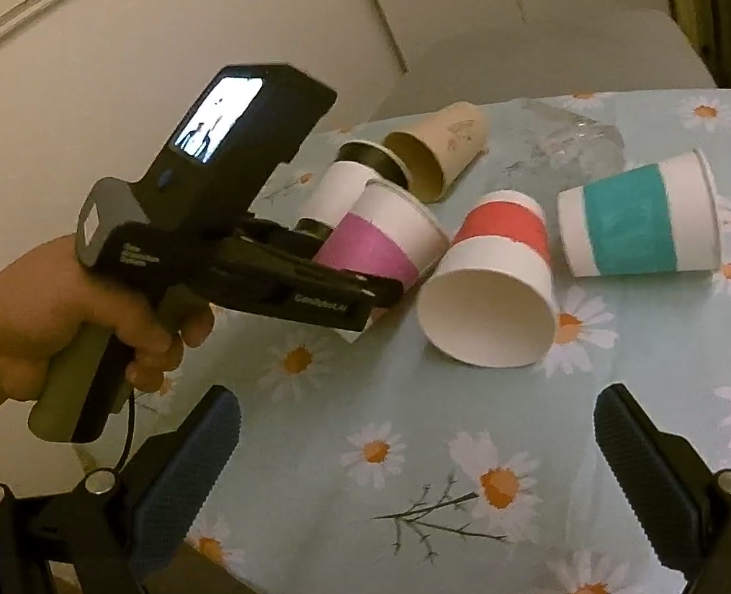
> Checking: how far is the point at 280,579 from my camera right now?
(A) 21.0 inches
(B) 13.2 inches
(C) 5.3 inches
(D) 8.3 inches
(D) 8.3 inches
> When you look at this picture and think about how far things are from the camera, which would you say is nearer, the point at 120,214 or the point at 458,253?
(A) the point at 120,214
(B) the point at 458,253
(A) the point at 120,214
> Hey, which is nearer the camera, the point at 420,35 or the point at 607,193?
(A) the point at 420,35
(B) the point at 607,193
(B) the point at 607,193
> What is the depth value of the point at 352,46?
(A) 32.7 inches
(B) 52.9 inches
(B) 52.9 inches
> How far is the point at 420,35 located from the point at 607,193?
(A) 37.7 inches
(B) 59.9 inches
(B) 59.9 inches
